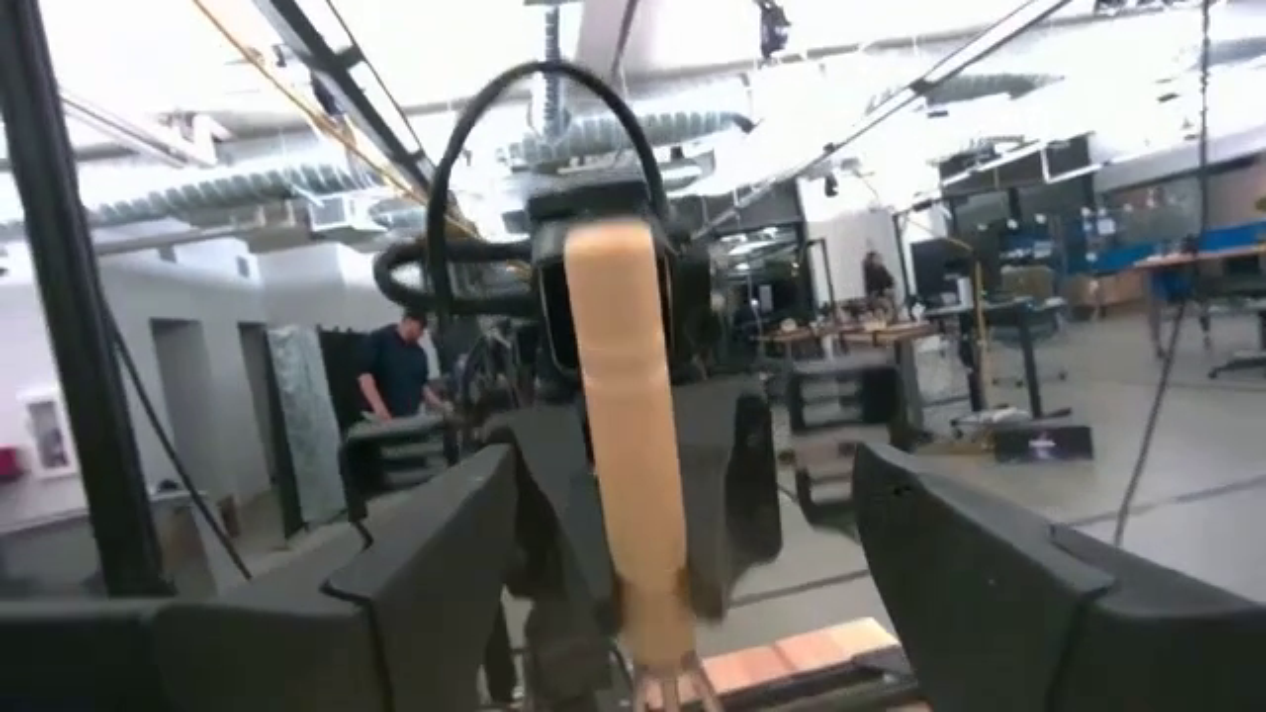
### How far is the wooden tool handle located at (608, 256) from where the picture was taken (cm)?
It's about 11.0 centimeters away.

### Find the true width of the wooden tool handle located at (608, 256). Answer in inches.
It's about 0.6 inches across.

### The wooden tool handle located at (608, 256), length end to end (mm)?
Estimated 86 millimeters.

